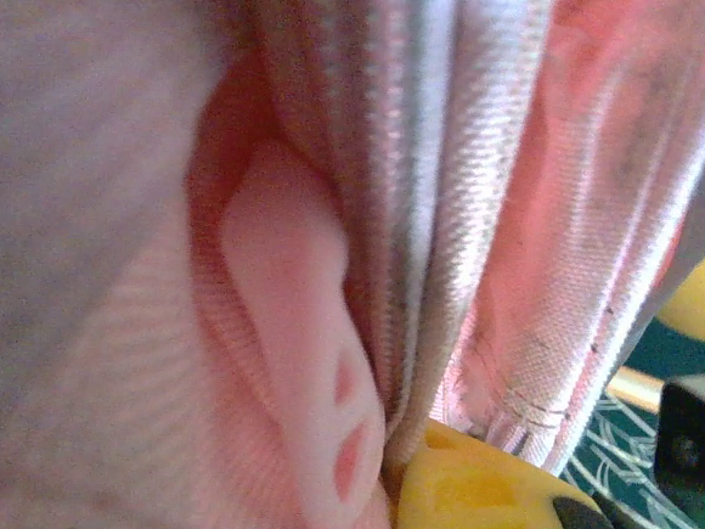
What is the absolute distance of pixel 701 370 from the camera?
0.61 metres

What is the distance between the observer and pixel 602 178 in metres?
0.09

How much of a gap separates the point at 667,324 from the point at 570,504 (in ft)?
2.27

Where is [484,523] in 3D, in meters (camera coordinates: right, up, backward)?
(0.017, -0.033, -0.059)

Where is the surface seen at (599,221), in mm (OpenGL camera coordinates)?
(47, 8, -90)

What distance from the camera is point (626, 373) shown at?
64.4cm

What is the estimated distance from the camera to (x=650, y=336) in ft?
2.09

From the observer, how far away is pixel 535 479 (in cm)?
6.8

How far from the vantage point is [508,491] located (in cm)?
6.5

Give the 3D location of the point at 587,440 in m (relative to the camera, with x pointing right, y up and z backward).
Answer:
(0.329, -0.246, -0.658)

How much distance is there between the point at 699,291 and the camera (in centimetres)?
61.9

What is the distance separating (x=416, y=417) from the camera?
0.262ft

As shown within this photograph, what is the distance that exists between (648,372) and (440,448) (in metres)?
0.69

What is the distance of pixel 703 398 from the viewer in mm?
137
